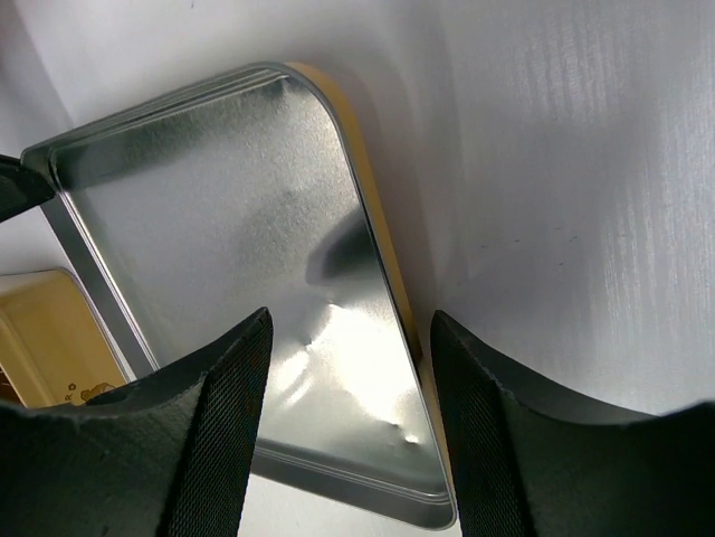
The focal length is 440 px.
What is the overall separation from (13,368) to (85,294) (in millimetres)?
56

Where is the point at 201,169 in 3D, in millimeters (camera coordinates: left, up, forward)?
(61, 38, 168)

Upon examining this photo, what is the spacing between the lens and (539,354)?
13.5 cm

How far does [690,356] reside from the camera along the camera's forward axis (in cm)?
11.3

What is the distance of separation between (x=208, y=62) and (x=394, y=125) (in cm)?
7.7

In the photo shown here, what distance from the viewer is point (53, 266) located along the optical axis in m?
0.291

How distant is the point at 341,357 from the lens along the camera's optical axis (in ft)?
0.581

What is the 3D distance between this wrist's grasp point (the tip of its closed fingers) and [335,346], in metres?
0.031

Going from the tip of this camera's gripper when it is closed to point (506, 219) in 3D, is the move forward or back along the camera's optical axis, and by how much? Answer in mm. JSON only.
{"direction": "back", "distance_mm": 25}

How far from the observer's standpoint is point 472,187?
126 mm

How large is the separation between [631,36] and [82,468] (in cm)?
12.6

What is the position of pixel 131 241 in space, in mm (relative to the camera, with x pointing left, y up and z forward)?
(113, 13, 215)

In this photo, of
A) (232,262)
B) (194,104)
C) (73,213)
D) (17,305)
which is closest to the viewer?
(194,104)

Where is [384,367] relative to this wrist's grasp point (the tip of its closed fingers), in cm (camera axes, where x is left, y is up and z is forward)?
(-1.3, -2.0, 1.9)

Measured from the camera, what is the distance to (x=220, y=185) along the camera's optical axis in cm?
16.7

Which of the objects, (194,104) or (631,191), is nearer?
(631,191)

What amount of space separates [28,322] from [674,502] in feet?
1.003

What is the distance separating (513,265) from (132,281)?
0.196 metres

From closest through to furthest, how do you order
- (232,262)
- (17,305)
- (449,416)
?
(449,416) → (232,262) → (17,305)

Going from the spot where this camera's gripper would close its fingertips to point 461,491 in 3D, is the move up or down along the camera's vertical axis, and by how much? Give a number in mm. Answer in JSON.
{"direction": "down", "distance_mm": 36}

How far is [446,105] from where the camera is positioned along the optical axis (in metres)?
0.120

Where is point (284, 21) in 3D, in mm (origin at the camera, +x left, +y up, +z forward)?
(23, 77, 135)

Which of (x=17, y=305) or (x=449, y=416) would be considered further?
(x=17, y=305)

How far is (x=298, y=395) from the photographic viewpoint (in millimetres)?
204

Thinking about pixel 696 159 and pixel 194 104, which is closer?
pixel 696 159

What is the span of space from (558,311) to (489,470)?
0.060 meters

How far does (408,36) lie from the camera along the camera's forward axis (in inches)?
4.66
